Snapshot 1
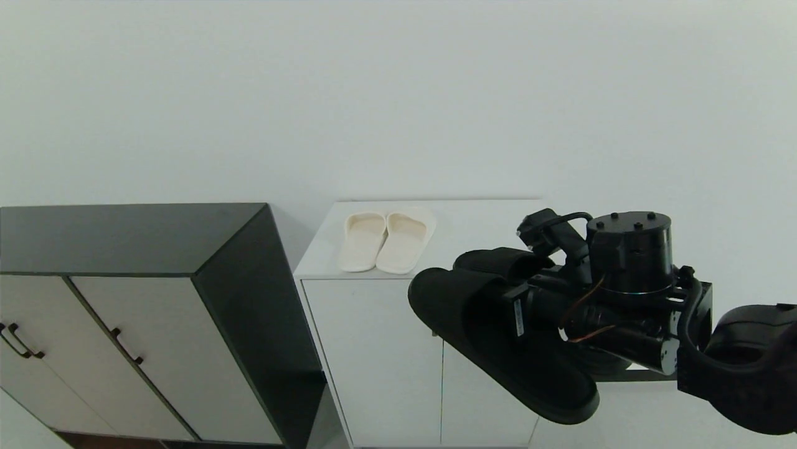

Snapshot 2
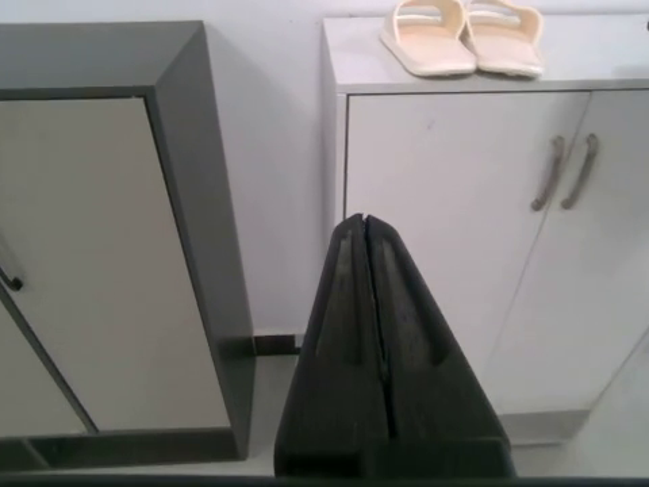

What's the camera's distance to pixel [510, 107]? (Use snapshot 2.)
It's 44.3cm away.
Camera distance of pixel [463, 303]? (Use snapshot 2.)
Looks like 58.9cm.
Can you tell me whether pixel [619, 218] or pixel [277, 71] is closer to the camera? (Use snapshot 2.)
It looks like pixel [619, 218] is nearer.
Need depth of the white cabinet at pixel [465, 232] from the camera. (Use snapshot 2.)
It's 52.2cm away.
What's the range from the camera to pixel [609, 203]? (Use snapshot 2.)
Estimated at 51.5cm.
